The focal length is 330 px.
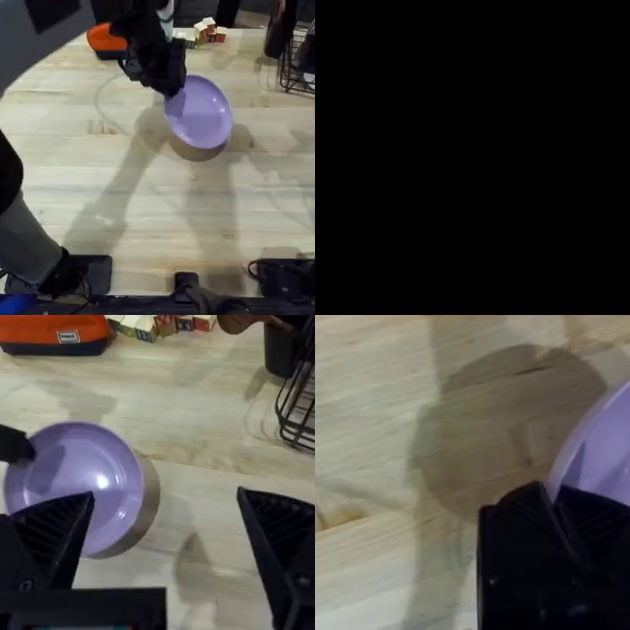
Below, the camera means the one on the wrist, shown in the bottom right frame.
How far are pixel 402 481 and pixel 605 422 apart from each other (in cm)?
17.5

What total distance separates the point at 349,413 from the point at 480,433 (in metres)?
0.11

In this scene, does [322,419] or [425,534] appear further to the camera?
[425,534]

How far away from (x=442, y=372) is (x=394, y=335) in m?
0.04

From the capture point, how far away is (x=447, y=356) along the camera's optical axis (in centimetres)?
26.1

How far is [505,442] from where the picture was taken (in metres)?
0.30

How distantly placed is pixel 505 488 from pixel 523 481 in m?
0.02

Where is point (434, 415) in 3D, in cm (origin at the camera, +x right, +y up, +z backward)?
(-3.2, 4.8, -27.7)

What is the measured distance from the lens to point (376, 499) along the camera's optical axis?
11.61 inches

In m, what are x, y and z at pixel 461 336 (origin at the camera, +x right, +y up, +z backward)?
(-0.009, 0.107, -0.258)

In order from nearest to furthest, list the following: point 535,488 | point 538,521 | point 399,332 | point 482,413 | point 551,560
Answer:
point 551,560, point 538,521, point 535,488, point 399,332, point 482,413

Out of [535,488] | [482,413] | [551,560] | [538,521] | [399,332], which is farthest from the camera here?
[482,413]

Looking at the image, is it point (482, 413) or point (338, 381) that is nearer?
point (338, 381)

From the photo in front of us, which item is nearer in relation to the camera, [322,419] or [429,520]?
[322,419]

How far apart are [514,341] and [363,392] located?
12.8cm

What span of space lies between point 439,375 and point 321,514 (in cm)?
15.9

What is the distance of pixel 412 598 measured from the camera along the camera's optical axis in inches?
13.76

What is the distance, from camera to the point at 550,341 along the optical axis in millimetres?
276

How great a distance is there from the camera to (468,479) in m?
0.31

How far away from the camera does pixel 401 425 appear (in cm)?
27.4

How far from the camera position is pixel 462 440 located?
0.29 m

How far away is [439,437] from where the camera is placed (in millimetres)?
286

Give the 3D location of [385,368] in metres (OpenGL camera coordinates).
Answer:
(-0.067, 0.080, -0.254)
